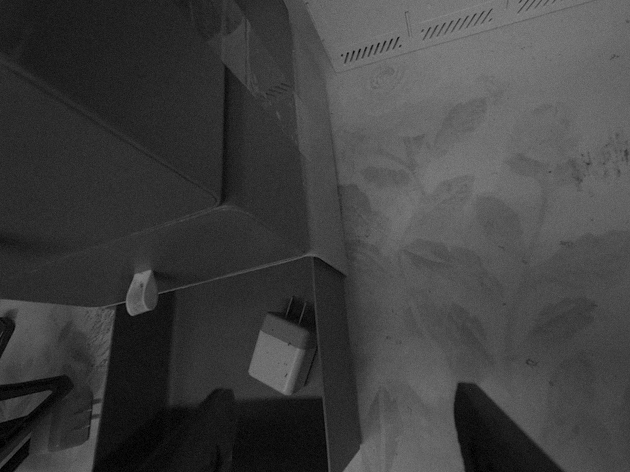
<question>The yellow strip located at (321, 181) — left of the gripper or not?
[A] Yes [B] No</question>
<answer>[A] Yes</answer>
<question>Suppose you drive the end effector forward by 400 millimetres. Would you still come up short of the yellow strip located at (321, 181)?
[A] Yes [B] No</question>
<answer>[B] No</answer>
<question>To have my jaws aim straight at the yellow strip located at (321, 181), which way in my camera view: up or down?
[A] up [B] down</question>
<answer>[A] up</answer>
